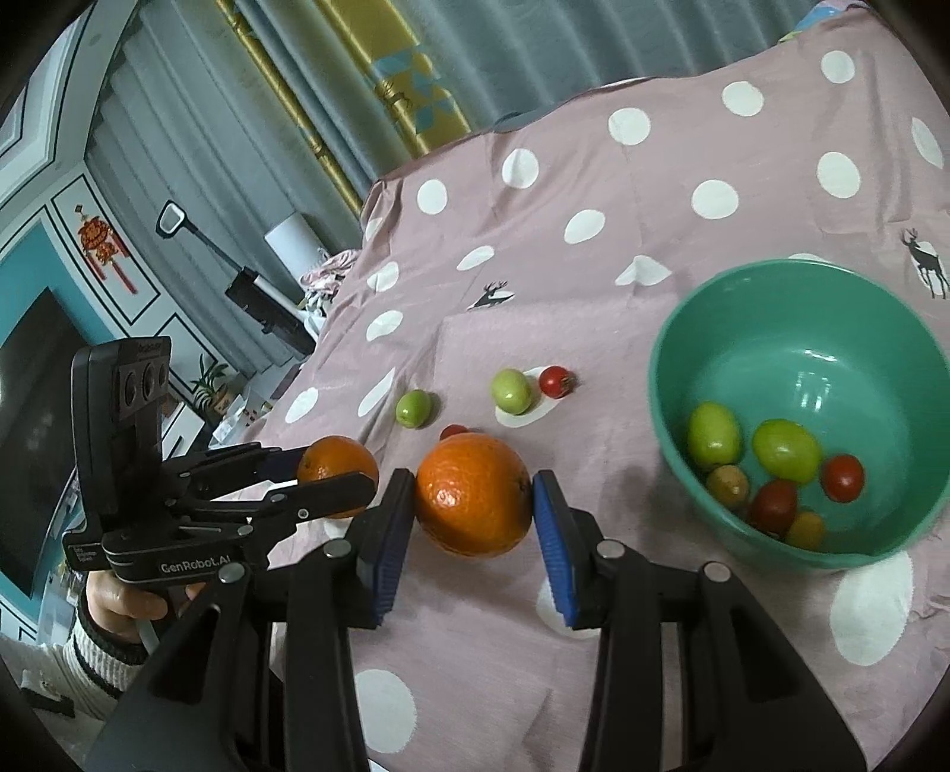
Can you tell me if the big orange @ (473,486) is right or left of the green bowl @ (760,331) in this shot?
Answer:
left
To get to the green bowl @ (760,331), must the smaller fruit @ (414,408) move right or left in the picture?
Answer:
right
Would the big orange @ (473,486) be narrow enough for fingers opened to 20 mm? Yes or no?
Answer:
no
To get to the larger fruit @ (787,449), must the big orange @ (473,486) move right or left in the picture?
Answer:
right
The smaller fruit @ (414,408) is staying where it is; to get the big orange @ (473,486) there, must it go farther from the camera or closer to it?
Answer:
farther
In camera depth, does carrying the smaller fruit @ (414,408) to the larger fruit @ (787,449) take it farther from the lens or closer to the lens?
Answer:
closer
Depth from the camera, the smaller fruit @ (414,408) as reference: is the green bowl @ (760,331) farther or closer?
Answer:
closer
